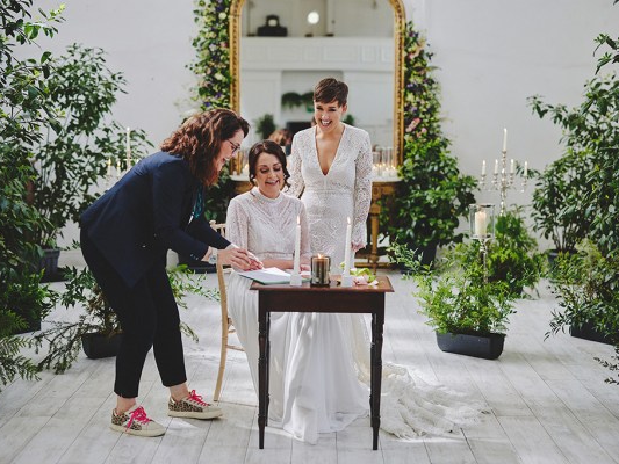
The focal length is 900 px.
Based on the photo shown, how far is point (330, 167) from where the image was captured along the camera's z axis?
15.0 feet

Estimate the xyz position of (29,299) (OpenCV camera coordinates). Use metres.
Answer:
(-1.57, 0.38, 5.09)

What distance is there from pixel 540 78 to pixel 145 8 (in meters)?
3.77

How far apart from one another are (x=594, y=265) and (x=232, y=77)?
4130 mm

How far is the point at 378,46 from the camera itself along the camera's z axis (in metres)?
8.45

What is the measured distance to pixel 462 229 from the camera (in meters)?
8.61

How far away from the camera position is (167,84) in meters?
8.50

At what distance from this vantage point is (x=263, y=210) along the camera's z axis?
13.6 feet

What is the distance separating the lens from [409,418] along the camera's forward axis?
3.91 meters

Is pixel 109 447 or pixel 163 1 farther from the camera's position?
pixel 163 1

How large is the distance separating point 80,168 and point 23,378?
3.14 m

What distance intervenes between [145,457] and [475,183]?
522 cm

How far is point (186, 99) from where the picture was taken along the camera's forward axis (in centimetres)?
848

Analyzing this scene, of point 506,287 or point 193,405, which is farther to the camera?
point 506,287

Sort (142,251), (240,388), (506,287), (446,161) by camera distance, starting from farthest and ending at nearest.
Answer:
(446,161), (506,287), (240,388), (142,251)

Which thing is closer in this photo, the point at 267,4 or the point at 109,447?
the point at 109,447

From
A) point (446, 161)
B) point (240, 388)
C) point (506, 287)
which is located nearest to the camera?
point (240, 388)

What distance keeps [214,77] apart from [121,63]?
2.94ft

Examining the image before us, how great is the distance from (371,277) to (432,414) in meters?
0.80

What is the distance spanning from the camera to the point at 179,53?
8.49 m

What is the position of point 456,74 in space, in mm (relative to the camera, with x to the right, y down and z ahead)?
(1399, -1492, 8561)

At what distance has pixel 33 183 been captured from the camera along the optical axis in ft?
25.4

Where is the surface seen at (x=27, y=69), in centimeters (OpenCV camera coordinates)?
(-126, -73, 406)
